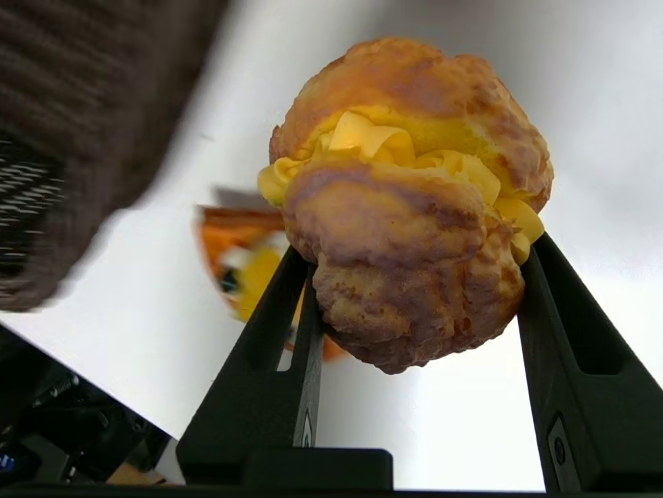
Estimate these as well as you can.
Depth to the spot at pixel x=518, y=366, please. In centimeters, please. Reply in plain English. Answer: The camera is separated from the spot at pixel x=518, y=366 by 26.4 cm.
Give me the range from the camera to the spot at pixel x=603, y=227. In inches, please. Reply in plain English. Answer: The spot at pixel x=603, y=227 appears at a camera distance of 9.5 in.
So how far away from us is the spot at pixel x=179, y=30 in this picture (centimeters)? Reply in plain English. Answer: The spot at pixel x=179, y=30 appears at a camera distance of 27.0 cm.
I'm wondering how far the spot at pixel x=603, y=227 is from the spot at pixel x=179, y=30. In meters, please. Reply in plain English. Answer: From the spot at pixel x=179, y=30 to the spot at pixel x=603, y=227 it is 0.269 m.
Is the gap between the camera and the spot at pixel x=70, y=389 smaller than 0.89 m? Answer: Yes
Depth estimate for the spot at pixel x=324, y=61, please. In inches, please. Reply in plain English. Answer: From the lens, the spot at pixel x=324, y=61 is about 10.4 in away.
